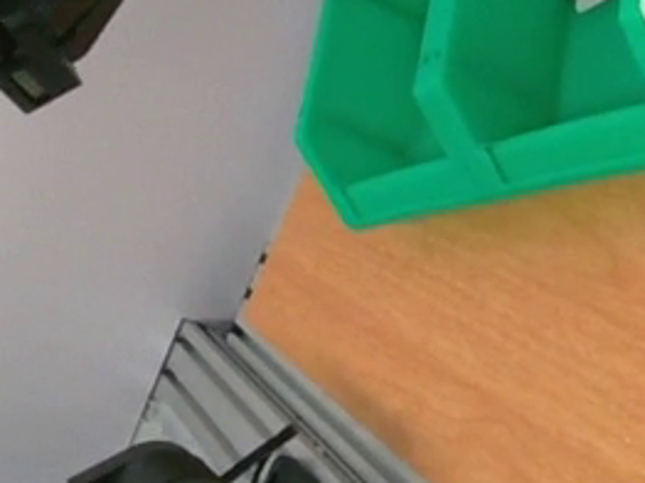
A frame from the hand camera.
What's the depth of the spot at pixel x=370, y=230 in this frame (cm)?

61.4

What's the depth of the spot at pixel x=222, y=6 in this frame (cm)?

72.3

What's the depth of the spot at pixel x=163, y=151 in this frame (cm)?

73.7

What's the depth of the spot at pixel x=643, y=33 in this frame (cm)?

36.9

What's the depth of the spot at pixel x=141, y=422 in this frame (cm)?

80.1

